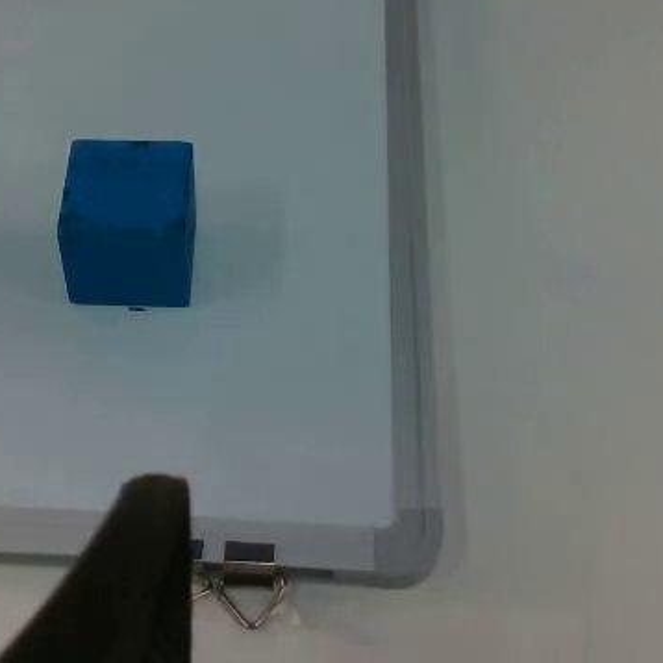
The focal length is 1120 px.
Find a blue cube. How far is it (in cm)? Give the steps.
Pixel: (126, 213)
Opposite edges: (125, 304), (128, 141)
Size in the image = sqrt((128 - 125)^2 + (304 - 141)^2) = 163 px
Real size: about 6.7 cm
Depth = focal length * real size / size in the image = 1120 * 6.7 / 163 = 46.0 cm
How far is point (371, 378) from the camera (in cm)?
44.1
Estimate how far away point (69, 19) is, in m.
0.59
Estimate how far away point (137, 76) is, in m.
0.56
